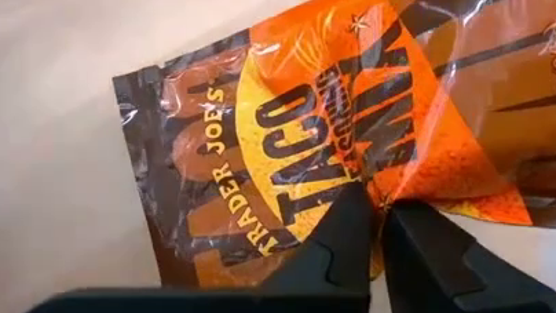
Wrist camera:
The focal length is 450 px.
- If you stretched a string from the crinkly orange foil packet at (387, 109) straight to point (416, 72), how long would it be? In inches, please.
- 0.4 in.
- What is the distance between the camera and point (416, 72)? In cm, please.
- 9.3 cm.
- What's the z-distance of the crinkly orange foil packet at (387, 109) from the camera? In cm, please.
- 9.6 cm.
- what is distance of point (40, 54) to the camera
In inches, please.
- 6.2 in.
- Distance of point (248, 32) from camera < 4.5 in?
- Nope.
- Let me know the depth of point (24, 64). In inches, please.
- 6.2 in.
